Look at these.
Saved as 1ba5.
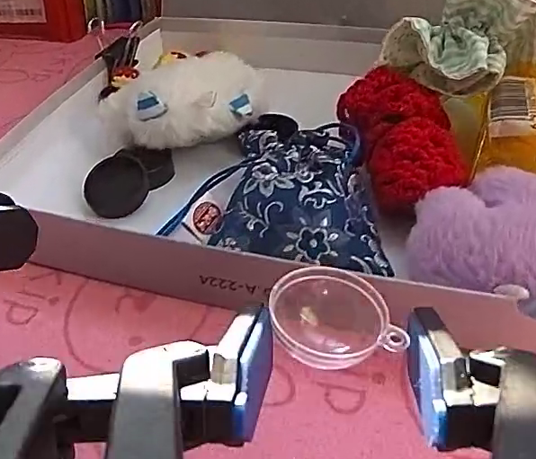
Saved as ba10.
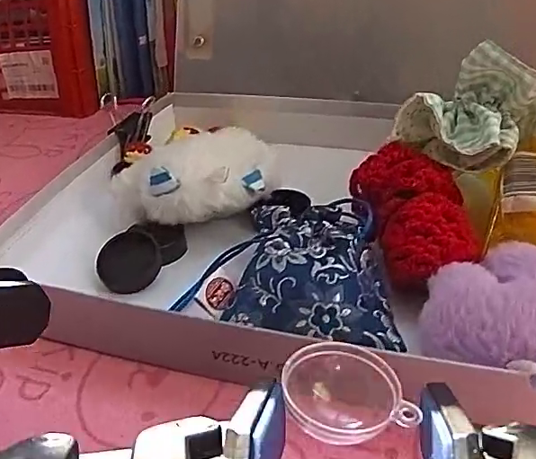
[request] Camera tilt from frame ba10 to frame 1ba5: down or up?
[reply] Down.
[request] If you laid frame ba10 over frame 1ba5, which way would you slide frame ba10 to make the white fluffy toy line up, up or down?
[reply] Up.
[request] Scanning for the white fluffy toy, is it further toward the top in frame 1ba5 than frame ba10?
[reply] Yes.
